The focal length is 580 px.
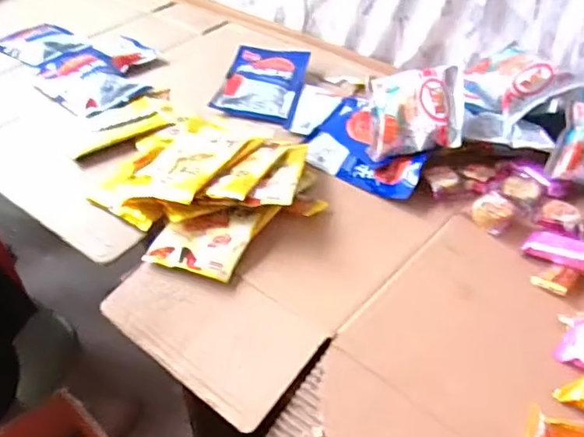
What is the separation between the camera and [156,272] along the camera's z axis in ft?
2.035

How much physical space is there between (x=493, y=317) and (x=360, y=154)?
27.0cm

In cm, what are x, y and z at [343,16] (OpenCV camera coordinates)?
(8.8, -34.8, 99.5)

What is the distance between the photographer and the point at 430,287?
0.579m

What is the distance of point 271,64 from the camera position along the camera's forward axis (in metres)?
0.914

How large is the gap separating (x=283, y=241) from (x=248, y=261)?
49 millimetres

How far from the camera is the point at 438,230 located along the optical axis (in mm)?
654

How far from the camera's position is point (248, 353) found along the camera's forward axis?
0.549m

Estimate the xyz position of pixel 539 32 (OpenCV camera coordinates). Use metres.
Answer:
(0.338, -0.255, 0.790)

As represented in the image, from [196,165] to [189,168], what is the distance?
12 millimetres

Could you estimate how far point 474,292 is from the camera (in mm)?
578

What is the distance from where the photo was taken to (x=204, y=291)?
1.961ft

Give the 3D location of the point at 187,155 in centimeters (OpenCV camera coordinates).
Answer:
(-13.1, -7.9, 72.1)

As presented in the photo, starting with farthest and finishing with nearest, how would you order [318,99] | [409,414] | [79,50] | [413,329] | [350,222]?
[79,50], [318,99], [350,222], [413,329], [409,414]

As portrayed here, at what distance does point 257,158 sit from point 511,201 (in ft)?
0.993

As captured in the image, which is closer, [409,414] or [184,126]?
[409,414]

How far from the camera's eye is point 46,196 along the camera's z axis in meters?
0.701

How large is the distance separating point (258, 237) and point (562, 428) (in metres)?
0.341

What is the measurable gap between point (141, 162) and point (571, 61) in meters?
0.587

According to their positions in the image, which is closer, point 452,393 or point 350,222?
point 452,393

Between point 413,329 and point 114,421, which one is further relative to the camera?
point 114,421

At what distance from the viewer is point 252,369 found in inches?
21.20

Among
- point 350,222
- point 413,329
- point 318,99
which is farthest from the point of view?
point 318,99
